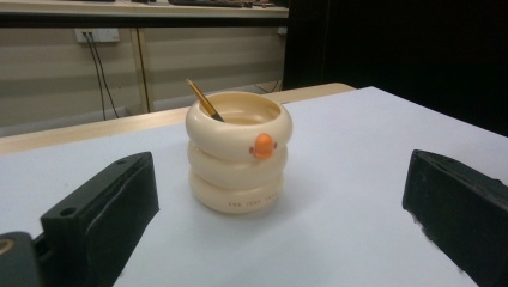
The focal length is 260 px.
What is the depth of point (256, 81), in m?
1.93
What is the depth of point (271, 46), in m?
1.85
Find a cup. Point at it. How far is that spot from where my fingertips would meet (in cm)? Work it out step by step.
Where the fingertips would meet: at (276, 160), depth ≈ 11.4 cm
Cup: at (239, 152), depth ≈ 21.7 cm
Forward = object depth - fingertip depth = 21.7 - 11.4 = 10.3 cm
Right of the fingertips ≈ -2.2 cm
Down from the fingertips ≈ 0.0 cm
Distance = √(forward² + right² + down²) = √(10.3² + (-2.2)² + 0.0²) = 10.5 cm
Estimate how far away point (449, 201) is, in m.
0.07
